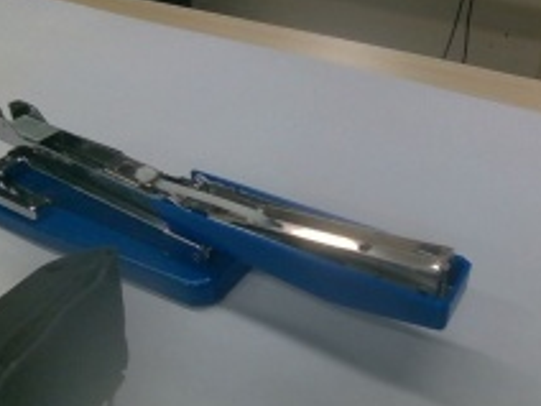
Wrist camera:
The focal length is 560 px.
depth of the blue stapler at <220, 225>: 195 millimeters.
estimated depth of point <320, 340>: 190 millimeters.
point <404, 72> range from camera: 427 millimeters.
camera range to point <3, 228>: 250 millimeters.
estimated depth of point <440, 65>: 438 millimeters.
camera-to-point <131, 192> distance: 221 millimeters.
